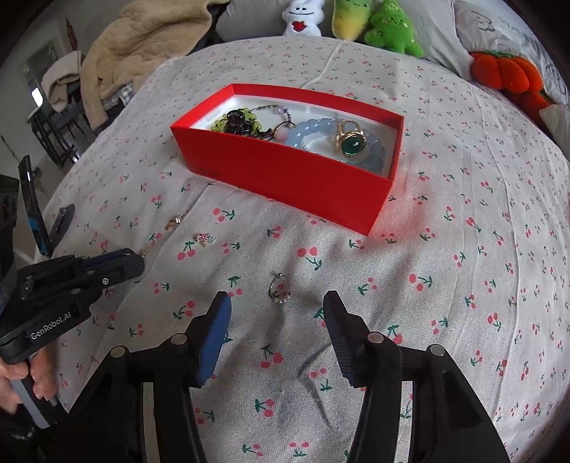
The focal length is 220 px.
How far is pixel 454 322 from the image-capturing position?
0.341 feet

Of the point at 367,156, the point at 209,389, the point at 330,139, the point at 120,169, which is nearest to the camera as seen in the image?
the point at 209,389

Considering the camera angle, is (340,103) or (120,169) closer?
(340,103)

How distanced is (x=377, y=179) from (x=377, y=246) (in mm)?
53

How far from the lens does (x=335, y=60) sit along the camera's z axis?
29.8 centimetres

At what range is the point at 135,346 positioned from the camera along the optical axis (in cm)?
11.4

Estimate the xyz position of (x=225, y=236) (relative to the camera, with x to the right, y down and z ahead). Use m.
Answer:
(-0.040, -0.003, 0.164)

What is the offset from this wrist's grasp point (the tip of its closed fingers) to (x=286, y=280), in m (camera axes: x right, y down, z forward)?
(0.004, -0.011, 0.013)

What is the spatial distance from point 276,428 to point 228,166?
185mm

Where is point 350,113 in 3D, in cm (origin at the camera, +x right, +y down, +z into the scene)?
(6.4, -11.3, 16.5)

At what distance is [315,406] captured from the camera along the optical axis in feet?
0.295

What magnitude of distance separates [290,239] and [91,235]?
22.3 centimetres

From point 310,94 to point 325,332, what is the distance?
0.641 feet

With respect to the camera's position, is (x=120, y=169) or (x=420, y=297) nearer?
(x=420, y=297)

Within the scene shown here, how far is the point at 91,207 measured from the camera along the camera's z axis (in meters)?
0.206

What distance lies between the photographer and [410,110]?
0.219 m

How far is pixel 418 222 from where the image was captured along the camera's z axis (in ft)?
0.478

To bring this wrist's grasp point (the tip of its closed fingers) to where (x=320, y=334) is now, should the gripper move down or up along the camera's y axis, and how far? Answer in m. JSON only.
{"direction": "down", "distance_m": 0.018}

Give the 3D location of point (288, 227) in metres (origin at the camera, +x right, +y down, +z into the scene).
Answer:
(0.007, -0.009, 0.160)

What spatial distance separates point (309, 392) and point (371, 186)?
11.9cm

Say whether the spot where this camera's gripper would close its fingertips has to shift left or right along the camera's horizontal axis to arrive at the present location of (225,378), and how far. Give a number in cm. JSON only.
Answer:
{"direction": "left", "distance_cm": 3.2}

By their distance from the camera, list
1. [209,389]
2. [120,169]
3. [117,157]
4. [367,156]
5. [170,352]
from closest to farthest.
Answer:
[170,352]
[209,389]
[367,156]
[120,169]
[117,157]

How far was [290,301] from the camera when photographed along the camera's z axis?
0.438 feet

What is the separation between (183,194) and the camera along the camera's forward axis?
0.617ft

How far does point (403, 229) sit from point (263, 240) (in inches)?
4.18

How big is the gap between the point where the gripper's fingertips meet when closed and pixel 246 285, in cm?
2.7

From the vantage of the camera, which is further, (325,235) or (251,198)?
(251,198)
